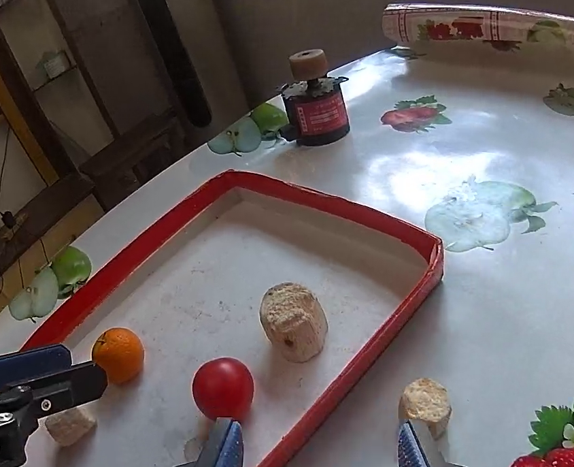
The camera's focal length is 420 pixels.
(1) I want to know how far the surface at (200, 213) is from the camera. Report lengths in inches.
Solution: Roughly 13.6 inches.
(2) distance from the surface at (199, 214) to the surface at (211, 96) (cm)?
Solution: roughly 175.6 centimetres
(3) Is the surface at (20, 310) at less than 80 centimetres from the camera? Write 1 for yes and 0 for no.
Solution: 1
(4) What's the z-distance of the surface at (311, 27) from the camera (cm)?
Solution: I'd say 167.7 centimetres.
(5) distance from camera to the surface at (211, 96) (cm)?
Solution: It's about 194.5 centimetres away.
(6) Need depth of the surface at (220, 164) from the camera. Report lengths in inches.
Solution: Close to 16.5 inches.
